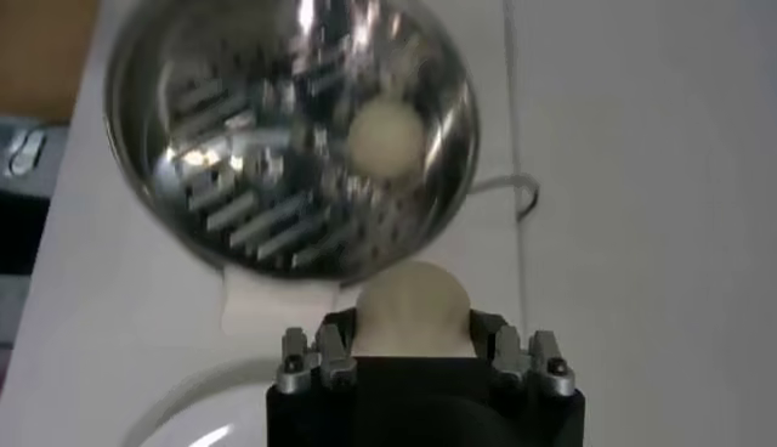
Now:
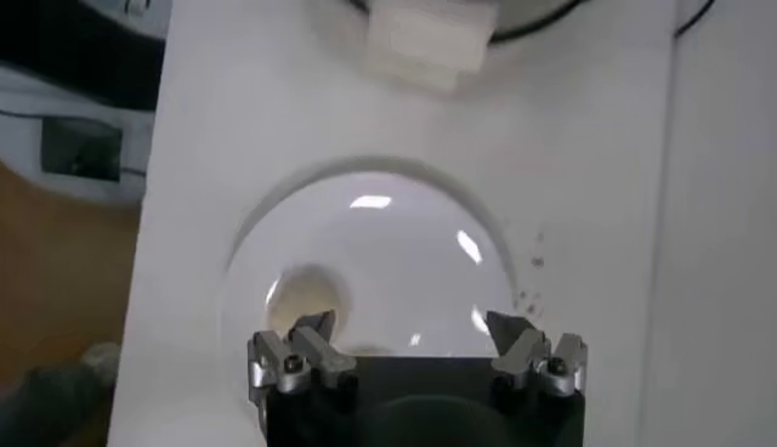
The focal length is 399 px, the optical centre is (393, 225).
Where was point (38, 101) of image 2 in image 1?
out of view
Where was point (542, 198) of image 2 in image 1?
hidden
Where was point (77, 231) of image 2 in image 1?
out of view
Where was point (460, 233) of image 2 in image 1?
out of view
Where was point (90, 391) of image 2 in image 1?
out of view
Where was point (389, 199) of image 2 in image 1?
out of view
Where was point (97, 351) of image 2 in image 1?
out of view
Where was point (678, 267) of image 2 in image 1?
out of view
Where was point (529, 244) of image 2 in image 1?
out of view
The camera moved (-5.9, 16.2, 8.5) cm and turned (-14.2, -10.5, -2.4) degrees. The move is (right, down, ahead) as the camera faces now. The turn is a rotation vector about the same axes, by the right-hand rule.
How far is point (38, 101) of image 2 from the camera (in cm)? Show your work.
Same point in image 1: out of view, so can't triangulate
Estimated depth ≈ 82.5 cm
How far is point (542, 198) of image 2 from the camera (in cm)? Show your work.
Same point in image 1: hidden, so can't triangulate
Estimated depth ≈ 46.0 cm
